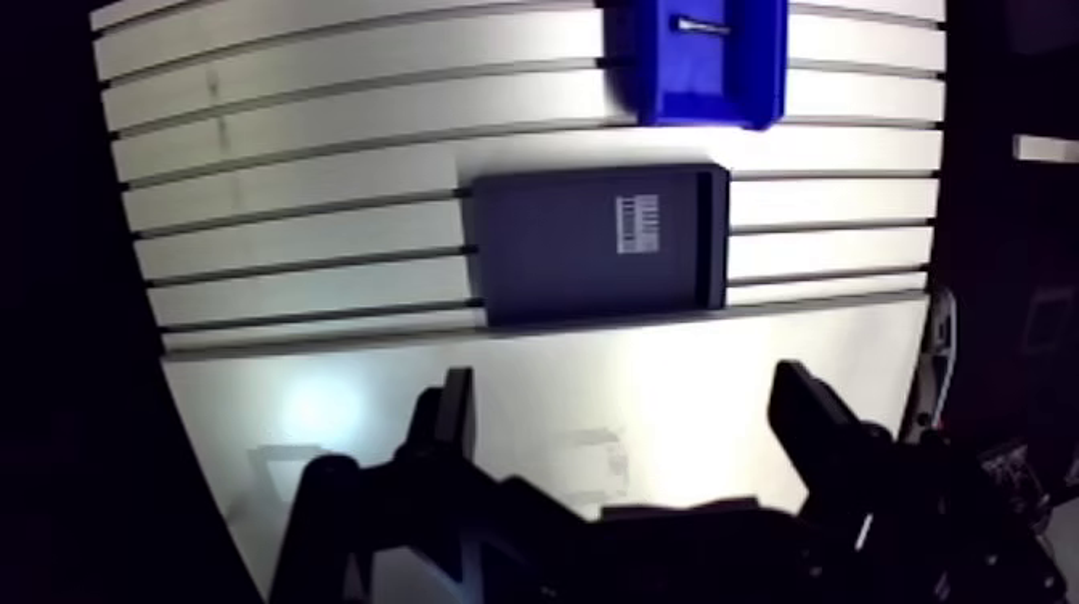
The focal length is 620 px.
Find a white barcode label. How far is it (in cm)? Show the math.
Location: (638, 222)
Opposite edges: (638, 195), (638, 253)
Span in the image = 253 - 195 = 58 px
Real span ≈ 5.0 cm
Distance = focal length * real span / span in the image = 620 * 5.0 / 58 = 53.4 cm
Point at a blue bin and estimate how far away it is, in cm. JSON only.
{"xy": [708, 108], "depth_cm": 45.9}
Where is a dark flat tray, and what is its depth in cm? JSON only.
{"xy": [546, 249], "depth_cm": 52.1}
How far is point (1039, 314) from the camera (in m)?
1.56
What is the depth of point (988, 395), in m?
1.67
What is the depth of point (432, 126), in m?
0.48
